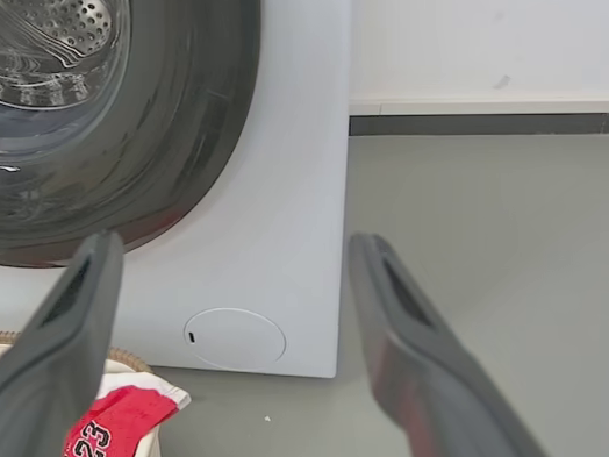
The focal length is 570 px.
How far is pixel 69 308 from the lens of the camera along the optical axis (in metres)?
0.088

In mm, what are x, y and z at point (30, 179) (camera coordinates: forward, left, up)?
(477, 241, 43)

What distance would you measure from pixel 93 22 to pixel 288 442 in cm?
48.1

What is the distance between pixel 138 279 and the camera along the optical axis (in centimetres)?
58.1

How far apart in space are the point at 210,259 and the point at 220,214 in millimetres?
60

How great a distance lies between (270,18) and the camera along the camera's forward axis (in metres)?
0.405

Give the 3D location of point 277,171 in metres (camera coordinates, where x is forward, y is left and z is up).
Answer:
(0.491, 0.025, 0.049)

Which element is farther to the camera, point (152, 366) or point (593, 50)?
point (593, 50)

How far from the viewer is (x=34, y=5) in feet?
1.446

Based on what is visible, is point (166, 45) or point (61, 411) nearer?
point (61, 411)

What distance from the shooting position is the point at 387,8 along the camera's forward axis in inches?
39.40

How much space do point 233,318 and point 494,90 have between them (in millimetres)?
717

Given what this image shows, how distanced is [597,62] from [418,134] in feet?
1.043

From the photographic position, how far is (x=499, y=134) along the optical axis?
1.143 metres

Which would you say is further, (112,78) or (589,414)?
(589,414)

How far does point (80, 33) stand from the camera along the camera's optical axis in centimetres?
45.4

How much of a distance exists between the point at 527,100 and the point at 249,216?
75.9cm

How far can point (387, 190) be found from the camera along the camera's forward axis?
1.017 meters

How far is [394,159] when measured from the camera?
3.560ft

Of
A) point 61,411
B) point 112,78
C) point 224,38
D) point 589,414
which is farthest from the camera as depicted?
point 589,414

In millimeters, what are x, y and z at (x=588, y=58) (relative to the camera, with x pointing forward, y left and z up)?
(1049, -483, 293)

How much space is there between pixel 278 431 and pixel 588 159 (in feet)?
2.483

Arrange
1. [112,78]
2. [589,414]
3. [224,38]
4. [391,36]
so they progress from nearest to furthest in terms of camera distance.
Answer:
[224,38] < [112,78] < [589,414] < [391,36]
